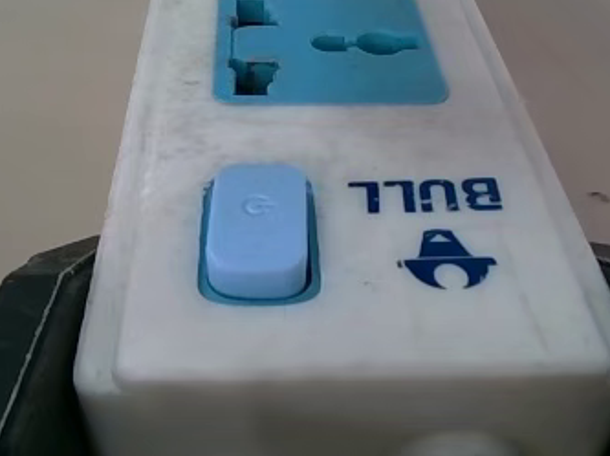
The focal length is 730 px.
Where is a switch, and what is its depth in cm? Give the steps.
Position in the image: (257, 222)
Edge pixels: (206, 232), (308, 232)
Size in pixels = 308 - 206 = 102 px
True size ≈ 1.0 cm
Distance = focal length × true size / size in pixels = 730 × 1.0 / 102 = 7.2 cm
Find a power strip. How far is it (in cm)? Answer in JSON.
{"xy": [350, 304], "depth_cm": 7.2}
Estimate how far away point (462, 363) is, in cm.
6.7
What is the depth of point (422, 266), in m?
0.075
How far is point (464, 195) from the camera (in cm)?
8.3
